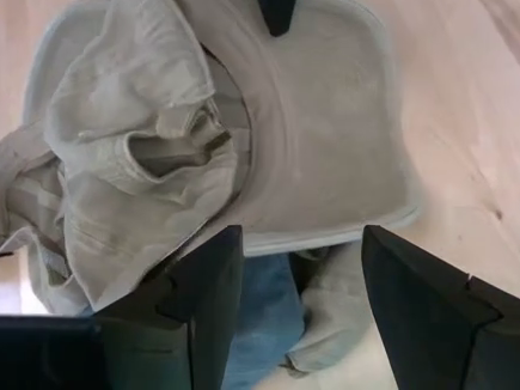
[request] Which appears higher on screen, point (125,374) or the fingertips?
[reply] the fingertips
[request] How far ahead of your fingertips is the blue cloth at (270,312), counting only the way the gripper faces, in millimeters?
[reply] 97 millimeters
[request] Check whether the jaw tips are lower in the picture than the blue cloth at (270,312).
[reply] no
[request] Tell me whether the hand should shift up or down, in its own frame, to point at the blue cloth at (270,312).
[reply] down
